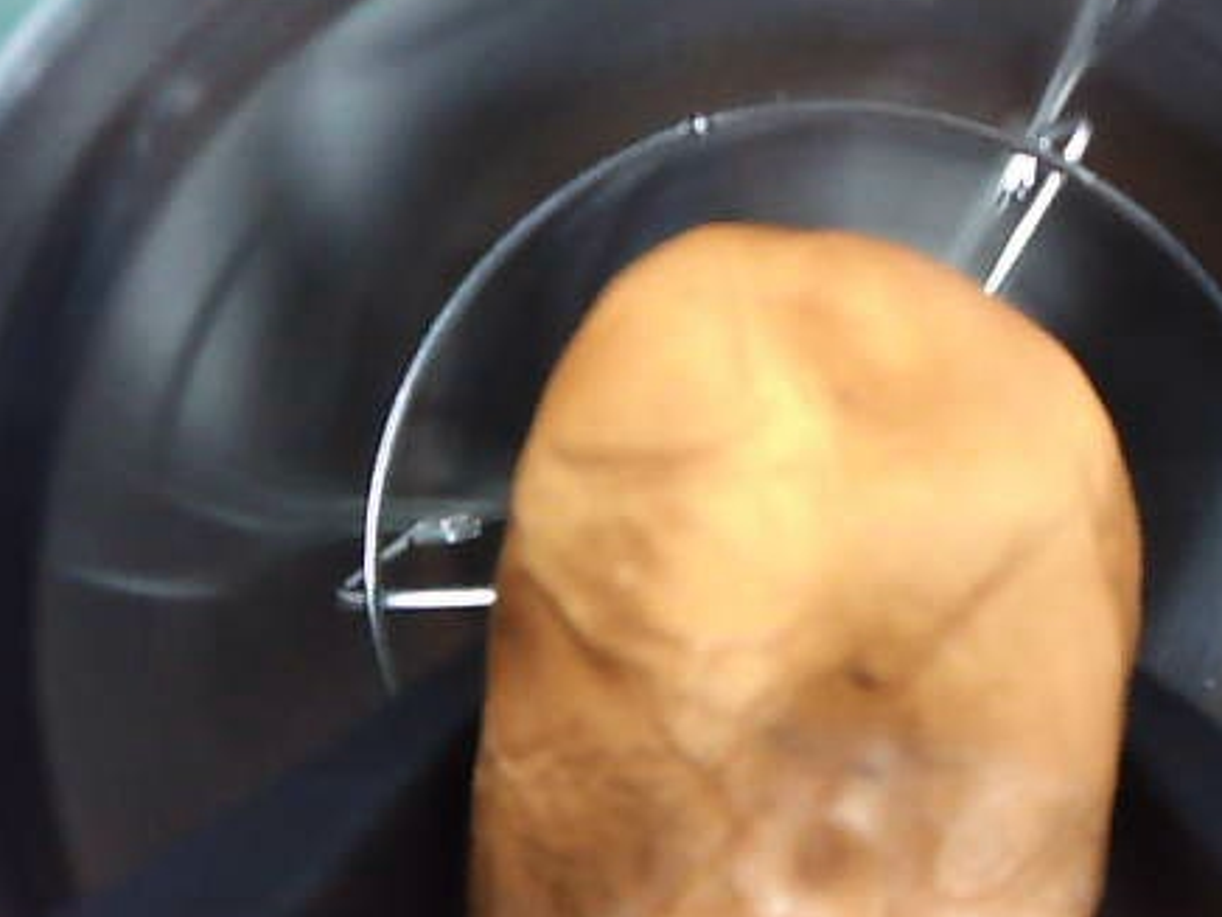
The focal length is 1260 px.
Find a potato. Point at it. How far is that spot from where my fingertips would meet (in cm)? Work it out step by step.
Where the fingertips would meet: at (786, 658), depth ≈ 12.3 cm
Potato: at (819, 618), depth ≈ 8.4 cm
Ahead = object depth - fingertip depth = 8.4 - 12.3 = -3.9 cm
Right of the fingertips ≈ 0.2 cm
Down from the fingertips ≈ -1.2 cm
Straight-line distance = √(ahead² + right² + down²) = √((-3.9)² + 0.2² + (-1.2)²) = 4.1 cm
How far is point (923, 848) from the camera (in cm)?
8.1
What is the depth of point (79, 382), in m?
0.129
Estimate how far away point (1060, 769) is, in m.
0.084
